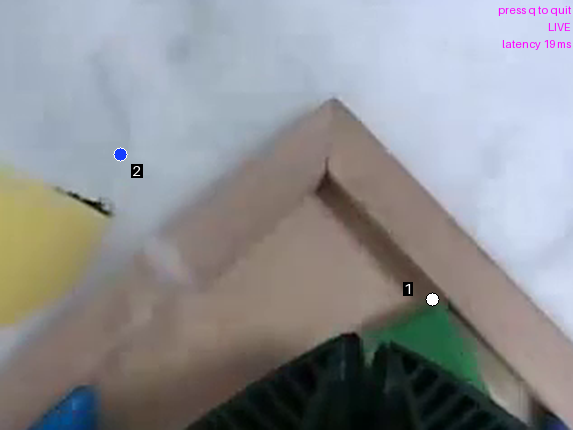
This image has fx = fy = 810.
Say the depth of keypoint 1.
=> ~5.5 inches
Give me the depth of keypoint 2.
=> ~6.1 inches
